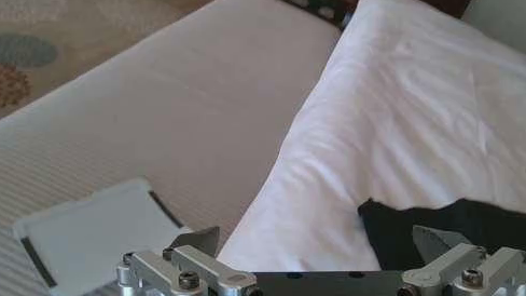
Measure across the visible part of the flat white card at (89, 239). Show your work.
Real span ~ 18.5 cm
Edges: (34, 264), (165, 207)
Apparent span = sqrt((165 - 34)**2 + (264 - 207)**2) = 143 px
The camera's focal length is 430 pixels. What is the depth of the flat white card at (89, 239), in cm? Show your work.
Depth = focal length * real span / apparent span = 430 * 18.5 / 143 = 55.6 cm
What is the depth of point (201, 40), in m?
1.17
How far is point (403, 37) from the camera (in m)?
1.21
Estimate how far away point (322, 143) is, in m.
0.67
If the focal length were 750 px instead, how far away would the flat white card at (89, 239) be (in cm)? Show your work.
Depth = focal length * real span / apparent span = 750 * 18.5 / 143 = 97.0 cm
